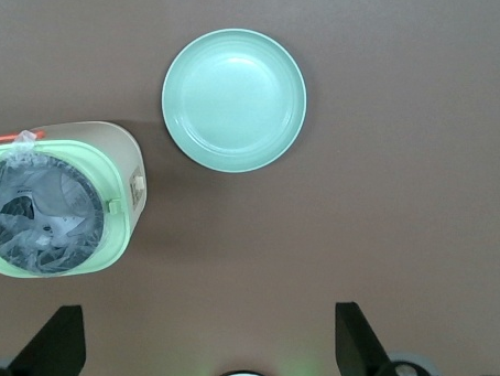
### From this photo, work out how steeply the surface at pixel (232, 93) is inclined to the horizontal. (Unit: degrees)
1 degree

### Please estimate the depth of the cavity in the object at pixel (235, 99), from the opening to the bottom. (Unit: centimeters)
1.6 centimeters

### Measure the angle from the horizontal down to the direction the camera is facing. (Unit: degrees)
70 degrees

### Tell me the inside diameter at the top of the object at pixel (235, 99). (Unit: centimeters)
18.5 centimeters

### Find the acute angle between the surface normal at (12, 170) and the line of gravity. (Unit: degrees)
7 degrees

